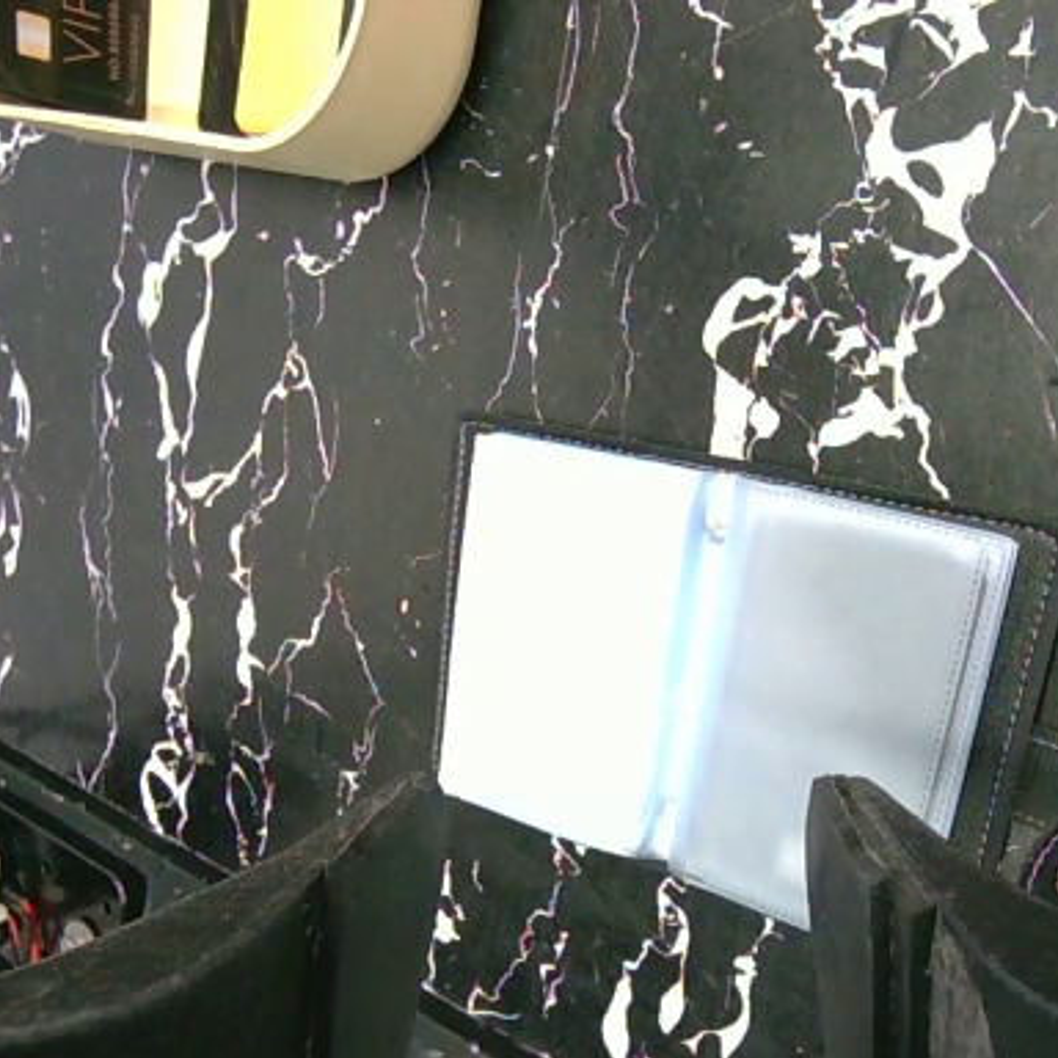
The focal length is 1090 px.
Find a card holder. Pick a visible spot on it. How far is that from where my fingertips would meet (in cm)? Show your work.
Where the fingertips would meet: pixel (623, 794), depth ≈ 14.9 cm
Card holder: pixel (690, 635), depth ≈ 25.6 cm
Forward = object depth − fingertip depth = 25.6 − 14.9 = 10.7 cm
Right of the fingertips ≈ 1.0 cm
Down from the fingertips ≈ -2.5 cm
Distance = √(forward² + right² + down²) = √(10.7² + 1.0² + (-2.5)²) = 11.0 cm
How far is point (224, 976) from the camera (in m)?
0.076
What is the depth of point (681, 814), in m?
0.264
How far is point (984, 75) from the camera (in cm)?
21.1
